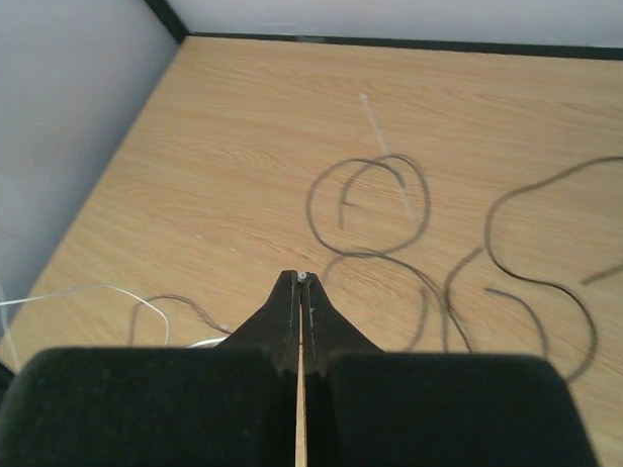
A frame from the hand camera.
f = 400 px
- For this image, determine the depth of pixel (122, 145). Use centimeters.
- 76.4 cm
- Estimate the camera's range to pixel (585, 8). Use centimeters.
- 48.2 cm
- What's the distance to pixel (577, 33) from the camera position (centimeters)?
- 51.4 cm
